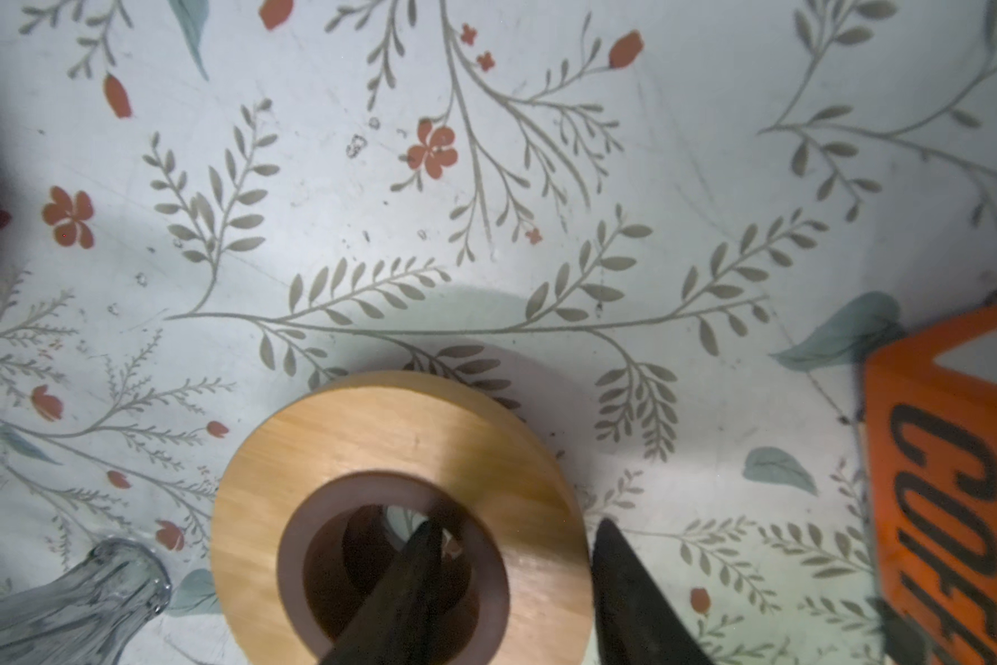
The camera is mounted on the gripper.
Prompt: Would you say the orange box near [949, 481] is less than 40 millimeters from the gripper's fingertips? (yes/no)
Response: No

